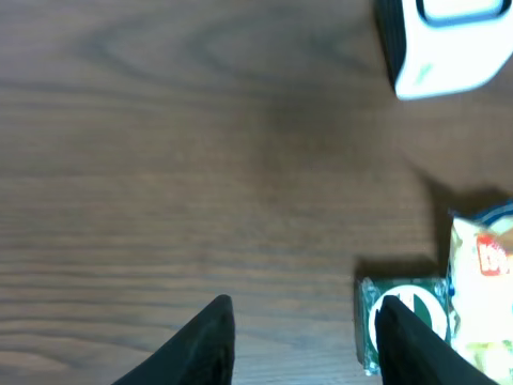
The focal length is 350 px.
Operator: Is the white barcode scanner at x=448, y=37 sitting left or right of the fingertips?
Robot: Right, as far as I can tell.
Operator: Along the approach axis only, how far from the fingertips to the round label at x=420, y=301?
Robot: 11.6 cm more.
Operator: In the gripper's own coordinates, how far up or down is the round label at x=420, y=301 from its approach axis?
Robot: Go 10.5 cm down.
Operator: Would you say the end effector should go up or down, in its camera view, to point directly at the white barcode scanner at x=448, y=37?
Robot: I'd say up.
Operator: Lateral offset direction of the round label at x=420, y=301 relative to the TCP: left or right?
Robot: Right, that's it.
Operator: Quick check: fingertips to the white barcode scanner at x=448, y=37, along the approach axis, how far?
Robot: 19.3 cm or so.
